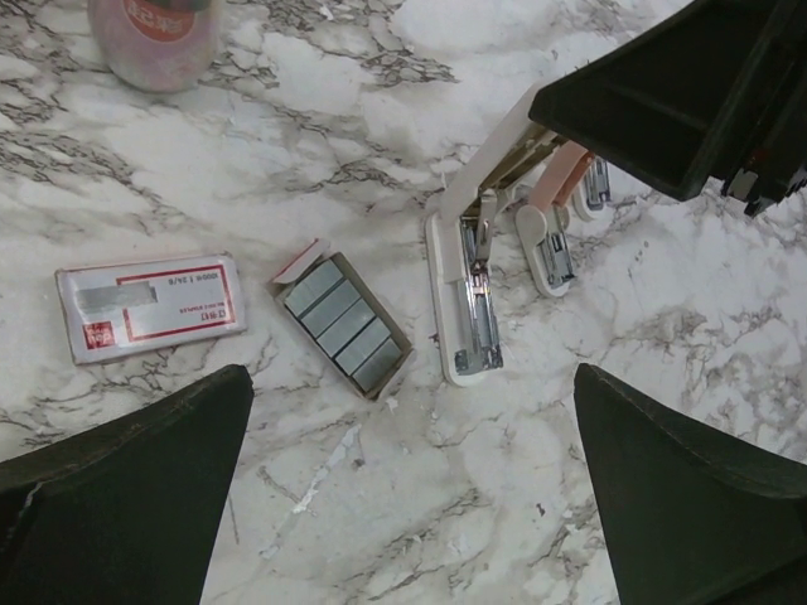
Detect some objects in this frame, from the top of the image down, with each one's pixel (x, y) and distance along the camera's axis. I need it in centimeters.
1. pink plastic jar: [153, 46]; 21.2 cm
2. white stapler: [459, 235]; 30.3 cm
3. open box of staples: [320, 290]; 28.1 cm
4. white and red box: [125, 309]; 22.3 cm

